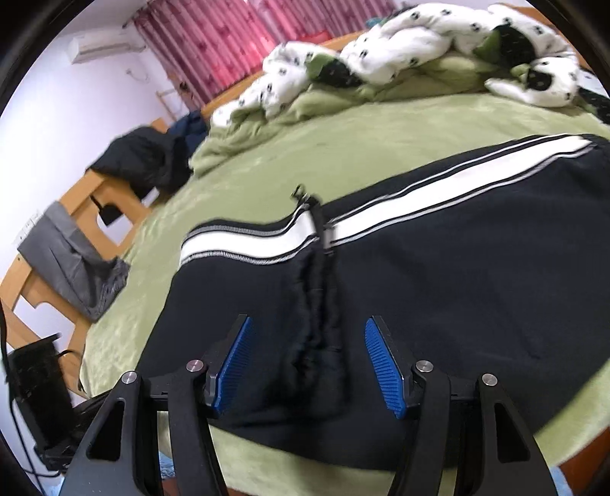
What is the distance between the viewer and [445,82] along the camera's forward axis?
1.394 feet

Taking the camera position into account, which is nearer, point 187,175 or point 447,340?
point 447,340

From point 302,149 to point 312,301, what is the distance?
43.9cm

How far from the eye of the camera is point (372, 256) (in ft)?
0.696

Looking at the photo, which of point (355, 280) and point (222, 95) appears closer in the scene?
point (355, 280)

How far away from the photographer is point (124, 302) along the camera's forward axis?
0.466 meters

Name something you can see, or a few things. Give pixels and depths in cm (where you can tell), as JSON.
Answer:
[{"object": "grey garment", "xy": [72, 260]}, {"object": "pants", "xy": [457, 298], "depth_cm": 14.7}]

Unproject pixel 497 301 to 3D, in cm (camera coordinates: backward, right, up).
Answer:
(-12.6, 13.3, -2.9)

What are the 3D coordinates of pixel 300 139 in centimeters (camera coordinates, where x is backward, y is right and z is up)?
(-58.2, -2.5, 32.8)

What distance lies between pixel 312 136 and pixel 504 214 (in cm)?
51.9

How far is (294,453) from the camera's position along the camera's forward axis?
126 mm

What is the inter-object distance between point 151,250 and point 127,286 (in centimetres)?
13.8

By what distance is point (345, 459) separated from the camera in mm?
110

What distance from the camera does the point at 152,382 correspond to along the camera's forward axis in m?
0.065

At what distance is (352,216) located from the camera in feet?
0.837

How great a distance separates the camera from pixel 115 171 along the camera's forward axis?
0.688 meters

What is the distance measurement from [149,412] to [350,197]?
27.2cm

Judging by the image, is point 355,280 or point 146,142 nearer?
point 355,280
